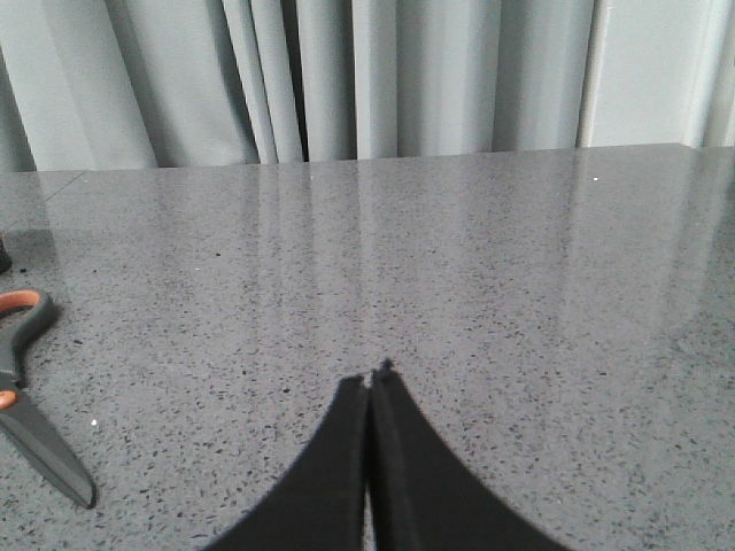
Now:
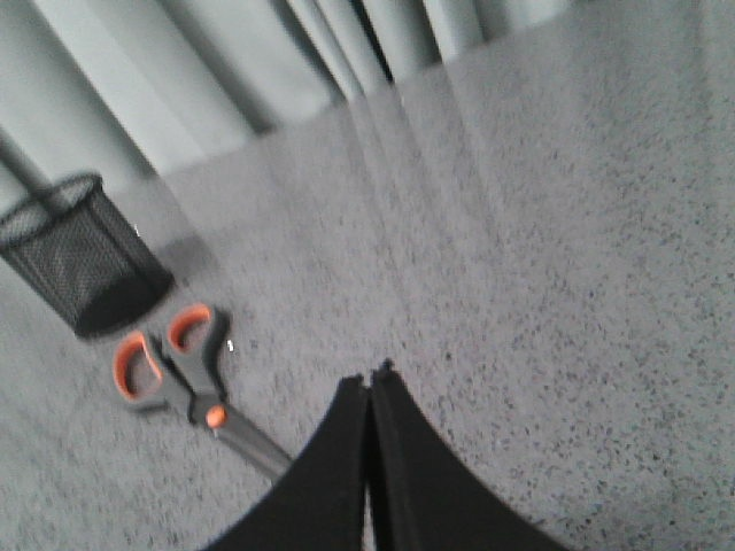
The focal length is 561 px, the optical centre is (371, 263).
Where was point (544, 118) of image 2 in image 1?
[433, 222]
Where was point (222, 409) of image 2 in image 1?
[14, 394]
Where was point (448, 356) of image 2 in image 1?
[286, 390]
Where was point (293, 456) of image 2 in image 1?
[80, 456]
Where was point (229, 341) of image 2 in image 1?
[50, 333]
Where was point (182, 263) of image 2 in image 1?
[27, 251]
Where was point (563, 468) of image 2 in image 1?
hidden
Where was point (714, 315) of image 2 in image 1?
[537, 402]
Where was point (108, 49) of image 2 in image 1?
[33, 32]
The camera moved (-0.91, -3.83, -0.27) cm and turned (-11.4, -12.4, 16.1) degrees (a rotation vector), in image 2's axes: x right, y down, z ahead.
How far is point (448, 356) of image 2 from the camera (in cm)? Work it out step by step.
Same point in image 1: (286, 390)
Lens distortion: small
Corrected for the turn = (286, 390) rotated by (11.4, 12.4, -16.1) degrees = (430, 278)
Shift in y = 278 - 356 = -78 px
Pixels from centre = 278 - 263 = 15 px
Depth = (focal length · move down - pixels from centre · move ahead) / shift = (561 · (-3.83) - 15 · (-0.27)) / (-78) = (-2148.63 - (-4.05)) / (-78) = -2144.58 / (-78) = 27.5 cm
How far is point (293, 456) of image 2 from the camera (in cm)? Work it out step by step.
Same point in image 1: (80, 456)
Lens distortion: small
Corrected for the turn = (80, 456) rotated by (11.4, 12.4, -16.1) degrees = (271, 377)
Shift in y = 377 - 456 = -79 px
Pixels from centre = 377 - 263 = 114 px
Depth = (focal length · move down - pixels from centre · move ahead) / shift = (561 · (-3.83) - 114 · (-0.27)) / (-79) = (-2148.63 - (-30.78)) / (-79) = -2117.85 / (-79) = 26.8 cm
